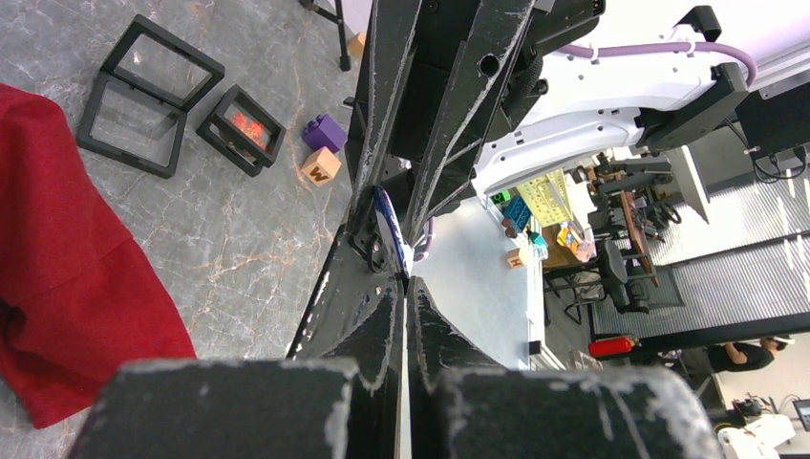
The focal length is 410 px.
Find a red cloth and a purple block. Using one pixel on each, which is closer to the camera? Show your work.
Red cloth: pixel (88, 311), depth ~ 22.6 cm
Purple block: pixel (325, 134), depth ~ 49.4 cm
Comparison: 22.6 < 49.4
Answer: red cloth
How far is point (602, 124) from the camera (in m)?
0.440
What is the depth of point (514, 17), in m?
0.165
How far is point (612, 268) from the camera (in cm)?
292.3
